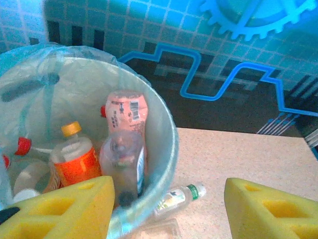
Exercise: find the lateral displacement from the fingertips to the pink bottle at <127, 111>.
6.7 centimeters left.
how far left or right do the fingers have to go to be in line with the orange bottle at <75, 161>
12.9 centimeters left.
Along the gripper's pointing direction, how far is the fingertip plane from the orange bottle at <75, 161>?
14.7 centimeters.
